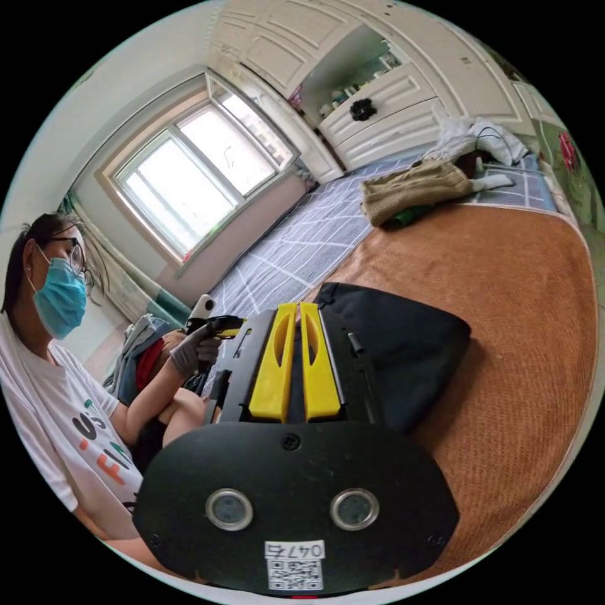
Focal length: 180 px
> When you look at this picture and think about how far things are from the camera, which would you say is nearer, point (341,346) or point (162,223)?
point (341,346)
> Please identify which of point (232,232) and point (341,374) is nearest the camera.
point (341,374)
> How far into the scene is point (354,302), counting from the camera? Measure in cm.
30.0 centimetres
